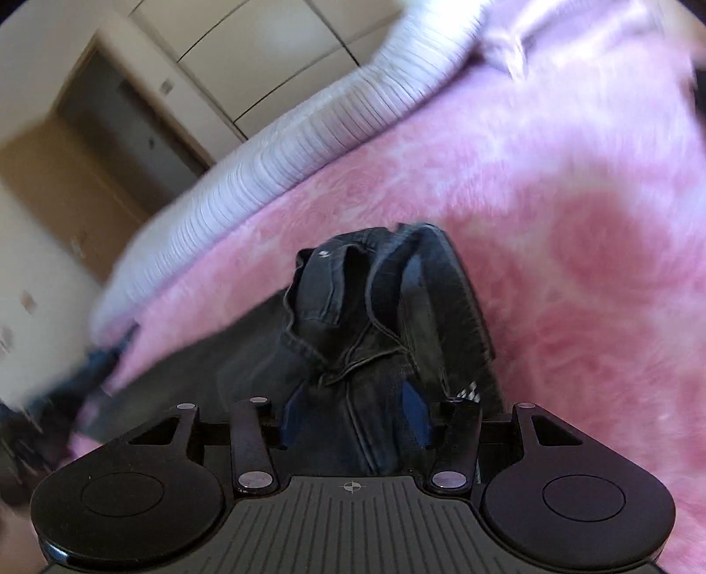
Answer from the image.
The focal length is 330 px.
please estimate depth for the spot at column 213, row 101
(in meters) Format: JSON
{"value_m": 1.68}
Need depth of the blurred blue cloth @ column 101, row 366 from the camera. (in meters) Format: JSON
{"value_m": 0.70}
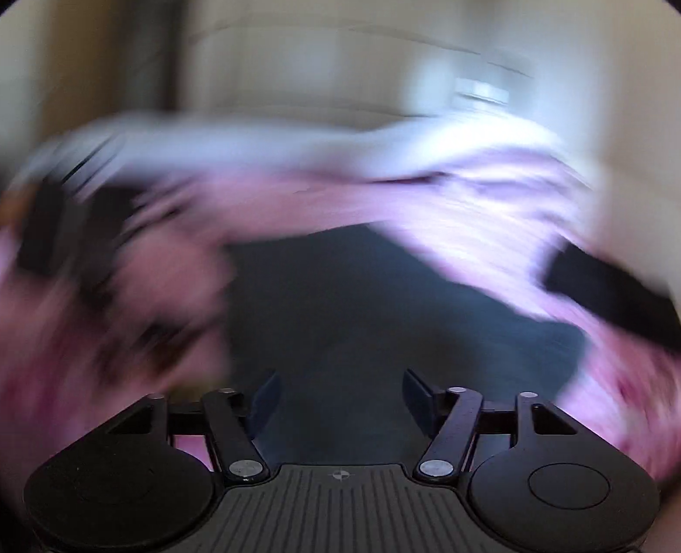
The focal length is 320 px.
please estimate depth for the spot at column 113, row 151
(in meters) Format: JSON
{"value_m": 0.71}
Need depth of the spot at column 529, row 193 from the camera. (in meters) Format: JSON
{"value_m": 0.71}
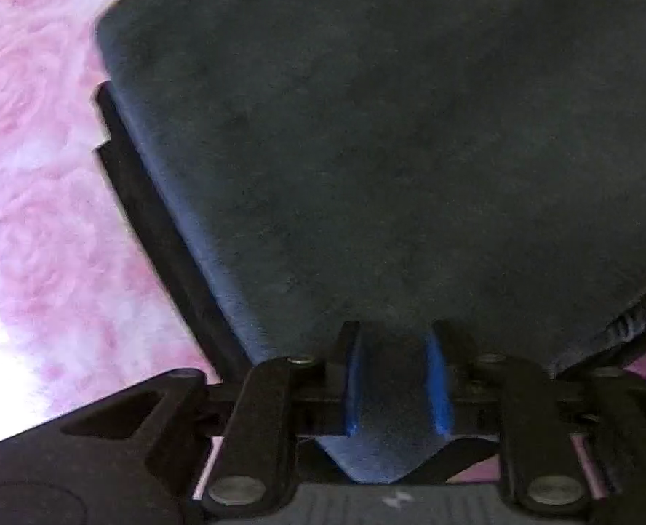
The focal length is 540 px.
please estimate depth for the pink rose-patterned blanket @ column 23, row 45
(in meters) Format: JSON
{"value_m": 0.31}
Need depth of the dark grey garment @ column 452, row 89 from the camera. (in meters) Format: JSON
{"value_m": 0.19}
